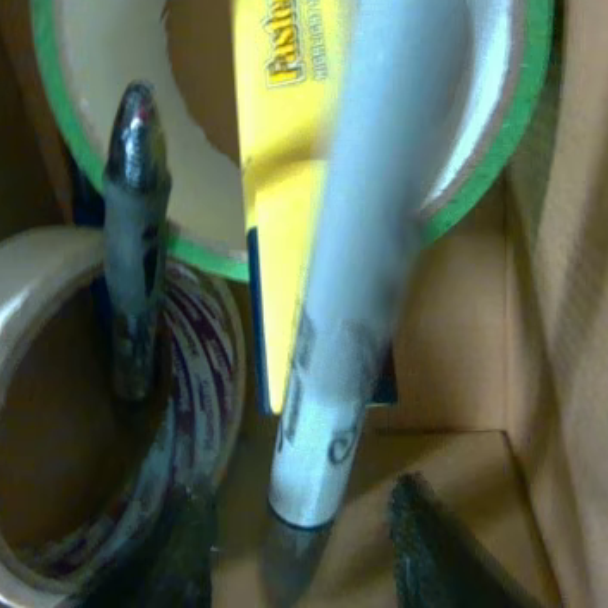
<question>From the middle of the image, which direction, left or right, should a sideways sweep go so that it meets the grey marker @ 135,171 on its way to the border?</question>
<answer>Left.</answer>
<question>If the camera had to face away from the grey marker @ 135,171, which way would it rotate, left or right?</question>
<answer>Right.</answer>
